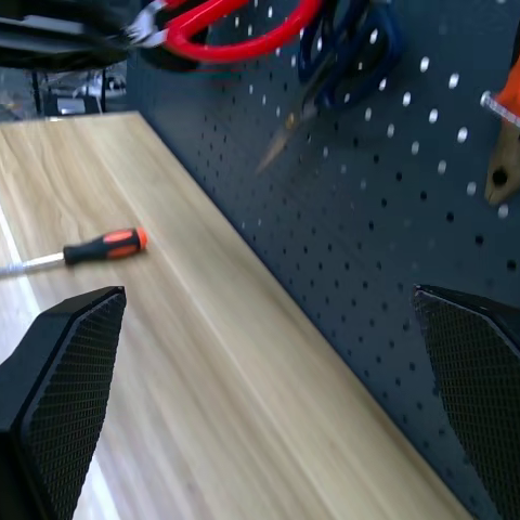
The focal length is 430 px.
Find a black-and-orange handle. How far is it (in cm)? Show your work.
Pixel: (124, 243)
Opposite edges: (64, 257), (146, 237)
Span in the image = sqrt((146 - 64)^2 + (257 - 237)^2) = 84 px
Actual span: about 8.5 cm
Depth = focal length * actual span / span in the image = 430 * 8.5 / 84 = 43.5 cm
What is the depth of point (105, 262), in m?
0.445
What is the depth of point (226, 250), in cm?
49.2
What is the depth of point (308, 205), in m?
0.400
